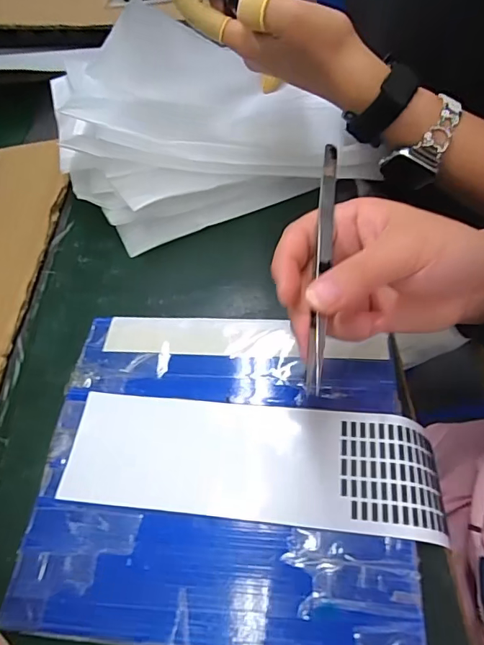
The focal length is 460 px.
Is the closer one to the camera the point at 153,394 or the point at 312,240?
the point at 312,240

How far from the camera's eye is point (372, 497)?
0.796 ft

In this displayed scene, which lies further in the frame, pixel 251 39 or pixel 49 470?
pixel 251 39

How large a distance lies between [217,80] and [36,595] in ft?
1.458

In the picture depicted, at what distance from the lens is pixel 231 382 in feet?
0.960

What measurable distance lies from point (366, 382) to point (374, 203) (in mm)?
110

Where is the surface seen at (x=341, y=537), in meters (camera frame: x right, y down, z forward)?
(0.051, 0.110, 0.235)

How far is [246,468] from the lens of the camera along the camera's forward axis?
256 millimetres

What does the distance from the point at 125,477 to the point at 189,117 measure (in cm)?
31.3

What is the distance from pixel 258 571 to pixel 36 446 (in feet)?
0.505

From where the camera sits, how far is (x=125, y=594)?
0.751 feet

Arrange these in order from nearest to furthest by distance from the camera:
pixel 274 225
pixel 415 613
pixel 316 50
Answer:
pixel 415 613
pixel 316 50
pixel 274 225

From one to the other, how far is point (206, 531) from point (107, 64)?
0.392 meters

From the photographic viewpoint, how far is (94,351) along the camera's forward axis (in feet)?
1.038

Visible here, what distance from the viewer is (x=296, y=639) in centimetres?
21.2

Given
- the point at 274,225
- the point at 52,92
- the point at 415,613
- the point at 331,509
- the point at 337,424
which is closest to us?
the point at 415,613

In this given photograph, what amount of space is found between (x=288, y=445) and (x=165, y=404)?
0.080 metres

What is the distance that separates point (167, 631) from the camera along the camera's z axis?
0.217m

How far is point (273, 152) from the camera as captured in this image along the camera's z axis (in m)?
0.375

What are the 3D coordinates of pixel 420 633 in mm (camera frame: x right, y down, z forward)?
(82, 142, 209)

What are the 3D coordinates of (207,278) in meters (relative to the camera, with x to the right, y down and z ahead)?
(-0.027, -0.035, 0.357)

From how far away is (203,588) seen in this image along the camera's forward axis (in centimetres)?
22.7
